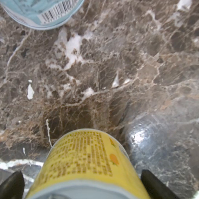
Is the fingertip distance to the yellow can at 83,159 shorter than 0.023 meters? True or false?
false
